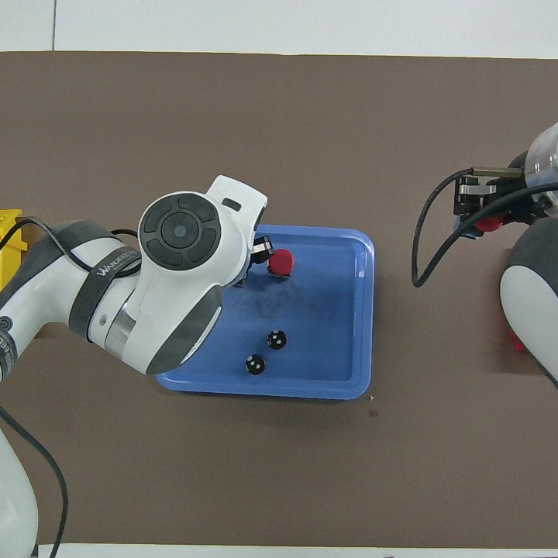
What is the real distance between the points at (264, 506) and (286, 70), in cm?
70.3
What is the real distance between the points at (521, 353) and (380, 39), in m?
0.567
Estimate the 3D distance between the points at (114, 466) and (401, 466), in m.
0.442
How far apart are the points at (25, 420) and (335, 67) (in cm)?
75.4
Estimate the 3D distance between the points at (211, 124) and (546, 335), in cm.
69.3
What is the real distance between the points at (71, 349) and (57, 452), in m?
0.158
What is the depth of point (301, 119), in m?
0.887
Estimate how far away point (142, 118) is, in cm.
88.7
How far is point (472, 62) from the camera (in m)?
0.897
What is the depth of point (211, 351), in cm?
84.4
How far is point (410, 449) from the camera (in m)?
0.831
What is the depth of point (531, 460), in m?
0.821
